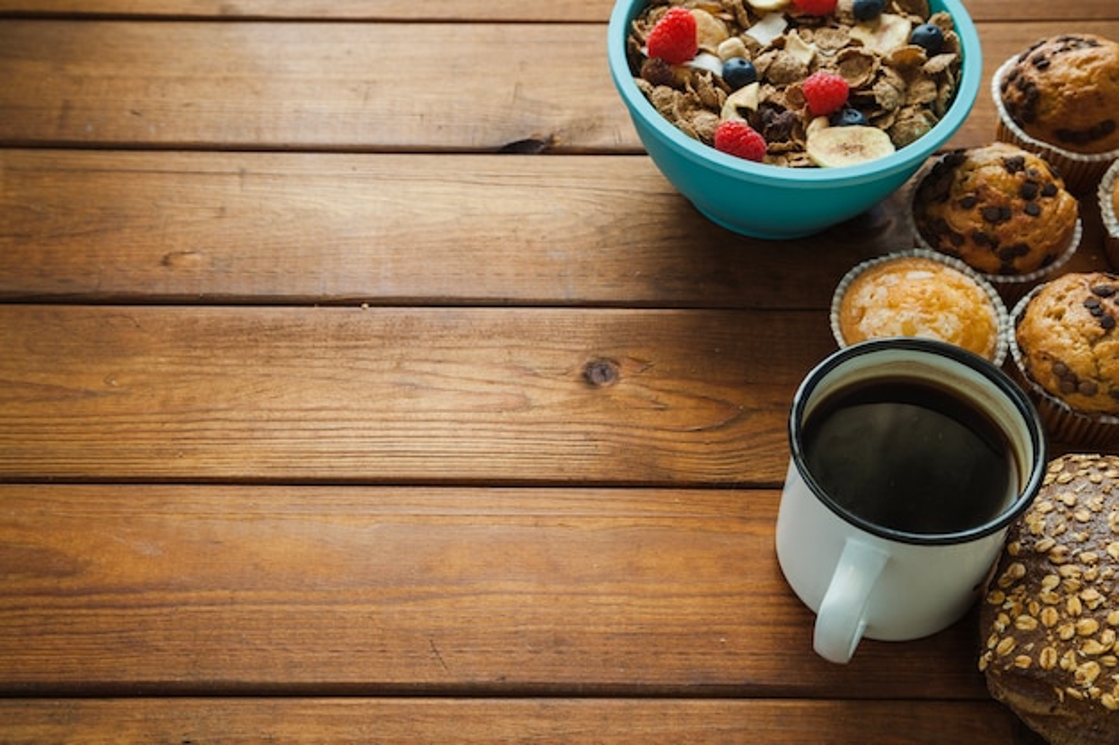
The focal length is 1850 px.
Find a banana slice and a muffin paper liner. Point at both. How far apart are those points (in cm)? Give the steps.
Banana slice: pixel (846, 145), depth ≈ 70.9 cm
Muffin paper liner: pixel (932, 258), depth ≈ 72.1 cm
Offset across the image ≈ 5.5 cm
Depth offset = 72.1 - 70.9 = 1.2 cm
Total distance = √(offset across the image² + depth offset²) = √(5.5² + 1.2²) = 5.6 cm
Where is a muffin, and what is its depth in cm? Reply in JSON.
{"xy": [919, 304], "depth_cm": 69.9}
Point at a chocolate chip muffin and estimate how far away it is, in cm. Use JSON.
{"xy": [996, 211], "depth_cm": 72.0}
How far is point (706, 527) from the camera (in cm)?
68.1
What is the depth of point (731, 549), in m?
0.68
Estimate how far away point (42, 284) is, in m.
0.74
